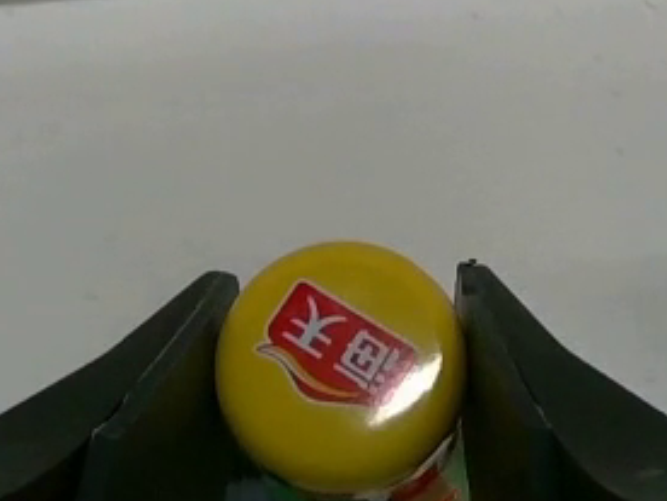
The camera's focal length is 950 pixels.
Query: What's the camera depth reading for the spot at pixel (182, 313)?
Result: 126 mm
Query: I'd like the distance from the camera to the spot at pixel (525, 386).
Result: 95 mm
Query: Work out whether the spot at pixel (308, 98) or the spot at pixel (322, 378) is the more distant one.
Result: the spot at pixel (308, 98)
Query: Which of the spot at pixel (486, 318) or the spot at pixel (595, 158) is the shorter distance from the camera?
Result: the spot at pixel (486, 318)
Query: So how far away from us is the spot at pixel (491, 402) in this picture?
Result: 103 mm
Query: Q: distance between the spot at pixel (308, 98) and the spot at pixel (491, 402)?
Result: 381 mm
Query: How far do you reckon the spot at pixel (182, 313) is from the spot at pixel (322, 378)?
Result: 20 mm
